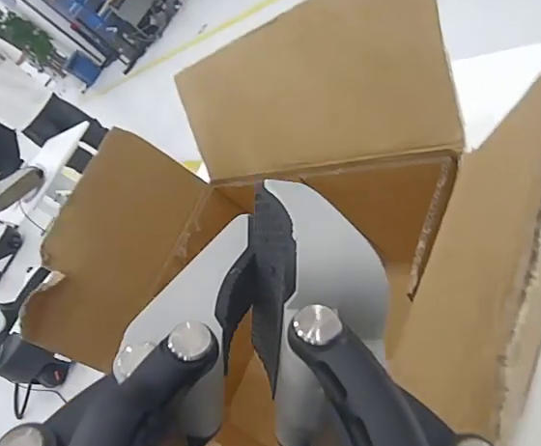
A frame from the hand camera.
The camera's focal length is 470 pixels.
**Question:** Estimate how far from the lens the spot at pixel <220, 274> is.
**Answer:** The photo places the spot at pixel <220, 274> at a depth of 10.7 cm.

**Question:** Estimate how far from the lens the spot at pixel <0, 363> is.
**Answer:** The photo places the spot at pixel <0, 363> at a depth of 213.1 cm.

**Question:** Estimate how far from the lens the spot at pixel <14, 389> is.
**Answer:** The photo places the spot at pixel <14, 389> at a depth of 272.1 cm.

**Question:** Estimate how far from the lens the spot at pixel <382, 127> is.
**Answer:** The photo places the spot at pixel <382, 127> at a depth of 31.1 cm.

